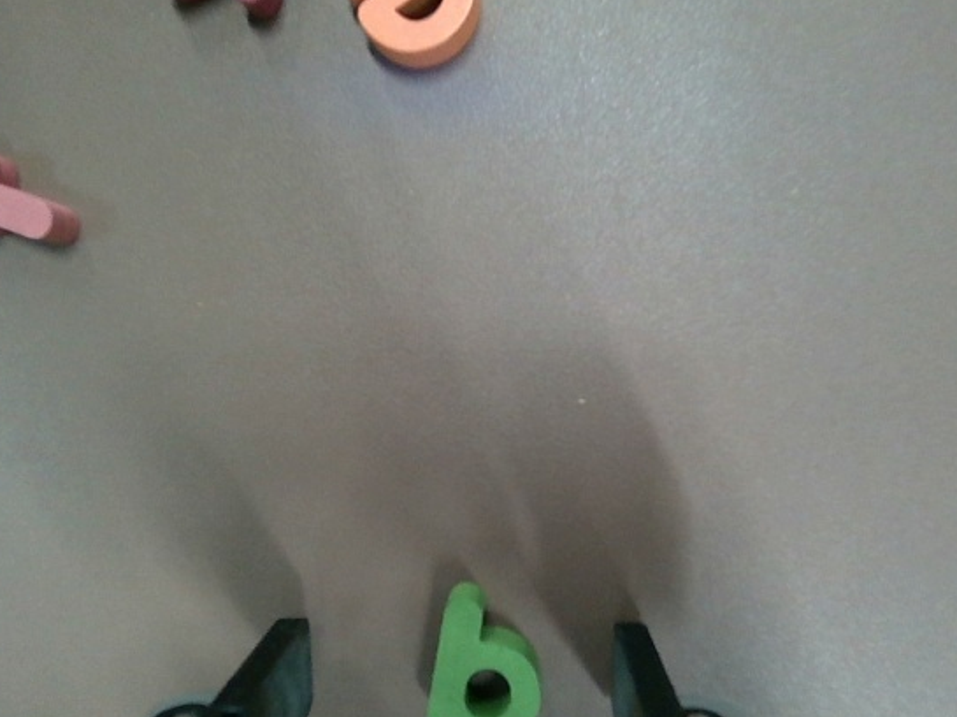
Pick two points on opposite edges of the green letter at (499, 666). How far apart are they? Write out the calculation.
Physical size ≈ 2.2 cm
Opposite edges: (436, 654), (538, 674)
Size in the image = sqrt((538 - 436)^2 + (674 - 654)^2) = 104 px
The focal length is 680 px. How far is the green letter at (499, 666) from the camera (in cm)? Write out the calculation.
Distance from the camera = focal length * physical size / size in the image = 680 * 2.2 / 104 = 14.4 cm
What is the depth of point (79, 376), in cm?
15.5
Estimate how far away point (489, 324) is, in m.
0.146
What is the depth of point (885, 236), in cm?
13.7
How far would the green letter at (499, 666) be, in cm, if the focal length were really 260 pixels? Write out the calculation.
Distance from the camera = focal length * physical size / size in the image = 260 * 2.2 / 104 = 5.5 cm
